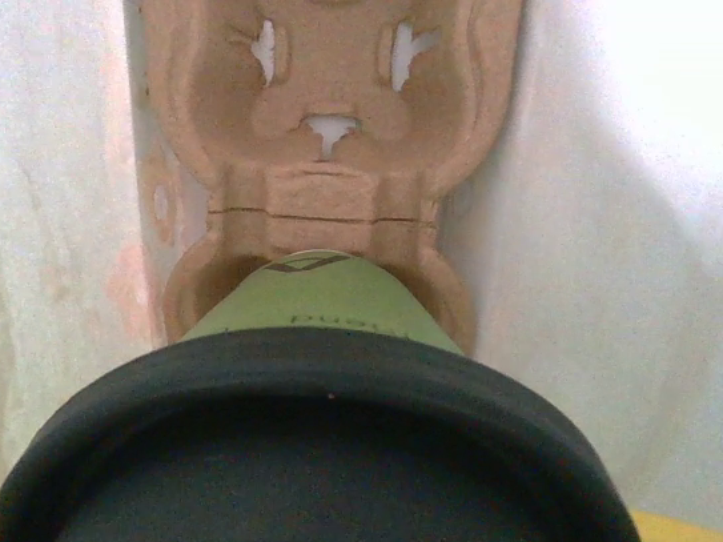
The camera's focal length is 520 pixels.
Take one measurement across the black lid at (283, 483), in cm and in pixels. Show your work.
Real span ≈ 7.0 cm
Endpoints: (4, 484), (610, 483)
Span in the image = √((610 - 4)² + (484 - 483)²) = 606 px
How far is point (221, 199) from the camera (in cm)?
15.6
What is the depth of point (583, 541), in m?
0.062
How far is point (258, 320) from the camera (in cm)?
8.3
